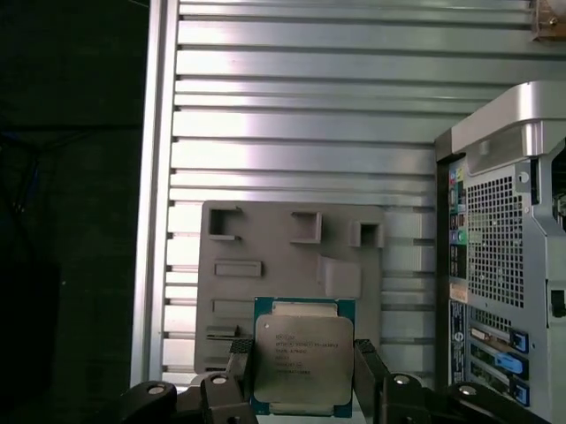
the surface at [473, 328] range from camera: 15.0 in.
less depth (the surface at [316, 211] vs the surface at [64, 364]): The surface at [316, 211].
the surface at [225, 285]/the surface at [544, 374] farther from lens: The surface at [225, 285].
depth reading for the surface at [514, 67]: 17.4 in.
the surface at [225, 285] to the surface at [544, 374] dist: 12.1 in.
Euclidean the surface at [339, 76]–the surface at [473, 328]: 13.2 in.
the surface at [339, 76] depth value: 17.4 in.
